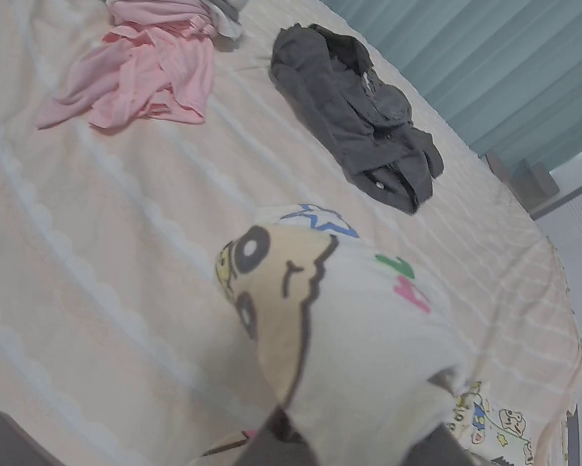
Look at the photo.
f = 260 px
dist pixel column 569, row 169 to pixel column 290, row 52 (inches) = 67.4
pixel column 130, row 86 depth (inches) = 9.5
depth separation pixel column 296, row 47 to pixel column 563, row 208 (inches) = 19.3
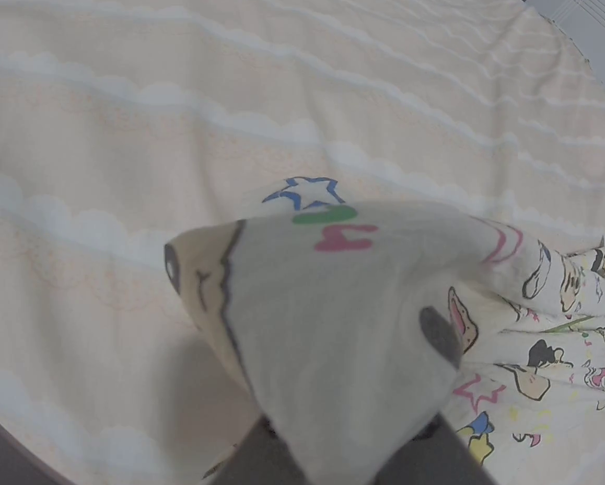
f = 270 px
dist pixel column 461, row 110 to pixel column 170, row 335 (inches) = 10.7
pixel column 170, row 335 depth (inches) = 4.0
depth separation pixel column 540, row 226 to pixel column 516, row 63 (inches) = 5.0
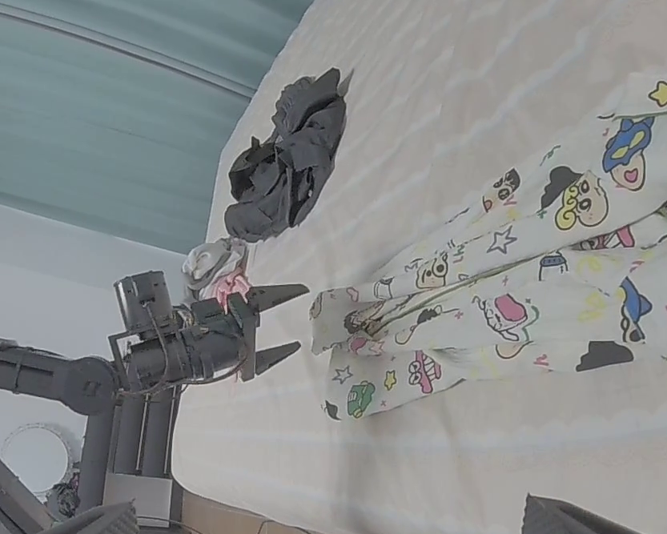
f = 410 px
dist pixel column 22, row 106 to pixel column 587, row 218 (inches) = 97.7
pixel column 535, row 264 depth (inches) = 11.3
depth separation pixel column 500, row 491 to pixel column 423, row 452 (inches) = 3.2
